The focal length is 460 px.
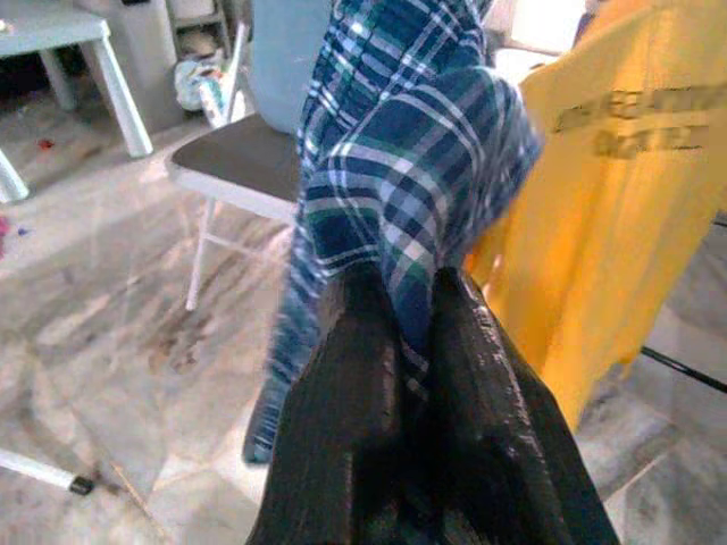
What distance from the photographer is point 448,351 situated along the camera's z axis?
0.212 feet

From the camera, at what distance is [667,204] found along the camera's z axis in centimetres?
49.3

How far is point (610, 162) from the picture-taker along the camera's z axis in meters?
0.46

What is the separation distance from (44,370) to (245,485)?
20.51 inches

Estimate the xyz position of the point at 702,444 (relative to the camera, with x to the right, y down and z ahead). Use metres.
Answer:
(0.662, 0.345, 0.896)

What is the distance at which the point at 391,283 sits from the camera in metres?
0.07

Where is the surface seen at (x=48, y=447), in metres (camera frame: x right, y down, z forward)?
(-0.582, 0.337, 0.864)

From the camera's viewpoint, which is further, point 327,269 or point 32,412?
point 32,412

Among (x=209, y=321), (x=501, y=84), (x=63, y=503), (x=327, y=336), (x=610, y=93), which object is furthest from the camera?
(x=209, y=321)

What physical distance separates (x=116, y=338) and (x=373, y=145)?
1132mm

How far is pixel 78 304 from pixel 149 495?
21.34 inches

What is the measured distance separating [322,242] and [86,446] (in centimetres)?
98.8

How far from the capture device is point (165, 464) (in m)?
0.85

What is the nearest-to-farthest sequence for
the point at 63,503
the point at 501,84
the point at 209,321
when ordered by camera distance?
1. the point at 501,84
2. the point at 63,503
3. the point at 209,321

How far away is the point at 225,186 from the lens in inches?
31.85

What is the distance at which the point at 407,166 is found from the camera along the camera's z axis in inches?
3.08

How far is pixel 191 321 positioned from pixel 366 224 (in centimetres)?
109.4

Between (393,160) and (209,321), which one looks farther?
(209,321)

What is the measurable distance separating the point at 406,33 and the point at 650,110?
435 millimetres

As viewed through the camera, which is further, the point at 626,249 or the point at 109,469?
the point at 109,469

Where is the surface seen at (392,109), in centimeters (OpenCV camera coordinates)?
(0.6, -2.9, 8.5)

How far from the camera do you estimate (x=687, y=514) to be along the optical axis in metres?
0.81

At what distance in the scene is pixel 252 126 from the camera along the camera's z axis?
3.151ft
